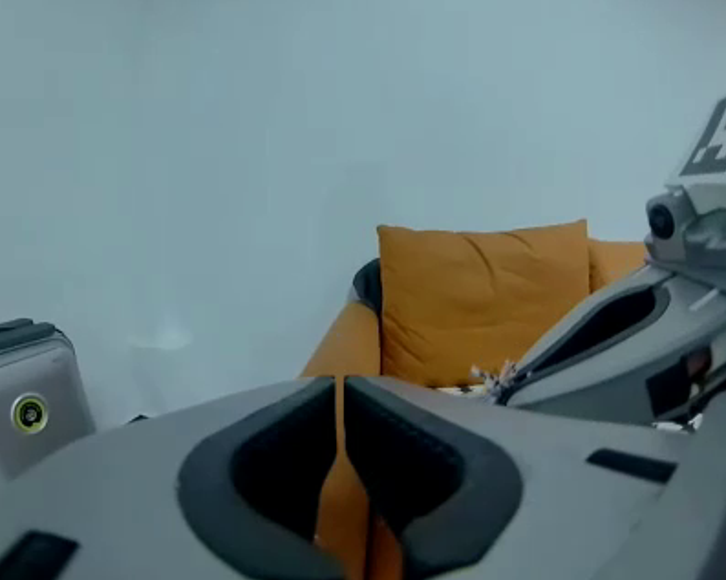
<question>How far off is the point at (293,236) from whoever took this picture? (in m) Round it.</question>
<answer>0.68 metres</answer>
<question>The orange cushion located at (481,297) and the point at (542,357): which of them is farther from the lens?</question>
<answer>The orange cushion located at (481,297)</answer>
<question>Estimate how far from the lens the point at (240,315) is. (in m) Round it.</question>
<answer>0.71 metres</answer>
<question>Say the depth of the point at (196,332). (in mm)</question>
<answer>714 millimetres</answer>
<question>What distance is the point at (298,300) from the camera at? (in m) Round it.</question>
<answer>0.70 metres</answer>
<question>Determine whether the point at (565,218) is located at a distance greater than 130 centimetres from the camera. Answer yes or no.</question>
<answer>No</answer>
